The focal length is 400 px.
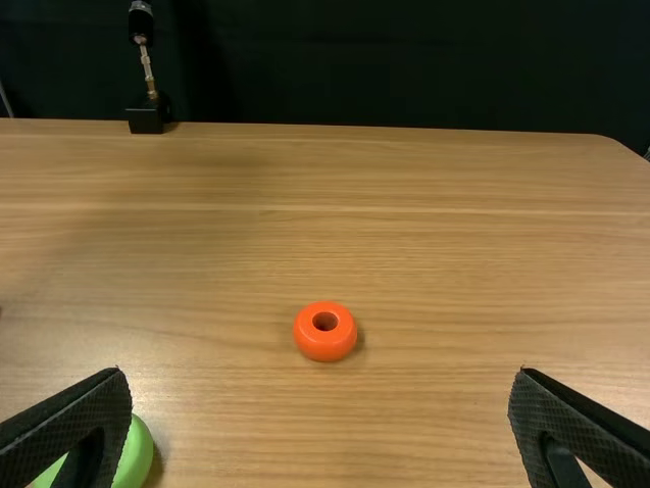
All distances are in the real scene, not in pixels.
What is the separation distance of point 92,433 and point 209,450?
0.511 feet

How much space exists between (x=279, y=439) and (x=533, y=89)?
697 mm

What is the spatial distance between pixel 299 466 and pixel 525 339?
0.184 m

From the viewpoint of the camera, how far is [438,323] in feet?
0.977

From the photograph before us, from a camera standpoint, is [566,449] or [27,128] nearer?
[566,449]

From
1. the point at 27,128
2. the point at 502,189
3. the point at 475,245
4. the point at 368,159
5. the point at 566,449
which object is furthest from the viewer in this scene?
the point at 27,128

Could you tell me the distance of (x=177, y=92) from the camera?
2.288ft

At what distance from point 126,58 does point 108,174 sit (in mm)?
325

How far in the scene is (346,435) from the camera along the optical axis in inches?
8.94

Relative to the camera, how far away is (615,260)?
368 millimetres

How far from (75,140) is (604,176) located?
0.697m

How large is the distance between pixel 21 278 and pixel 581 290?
463mm

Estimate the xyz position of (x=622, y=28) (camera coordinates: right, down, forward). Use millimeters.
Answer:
(460, -334, 617)

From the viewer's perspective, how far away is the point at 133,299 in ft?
0.991

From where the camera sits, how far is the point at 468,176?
19.30 inches

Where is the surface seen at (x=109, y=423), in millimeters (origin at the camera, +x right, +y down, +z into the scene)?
(-47, 39, 85)

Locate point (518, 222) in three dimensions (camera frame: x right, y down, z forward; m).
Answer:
(0.201, -0.023, 0.412)

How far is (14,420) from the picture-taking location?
0.216 feet

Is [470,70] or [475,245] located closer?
[475,245]

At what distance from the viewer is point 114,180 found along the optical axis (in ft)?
1.461

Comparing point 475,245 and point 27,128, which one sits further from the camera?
point 27,128

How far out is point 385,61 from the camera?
65.8 cm

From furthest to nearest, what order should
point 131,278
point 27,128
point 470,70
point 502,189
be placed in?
point 470,70, point 27,128, point 502,189, point 131,278
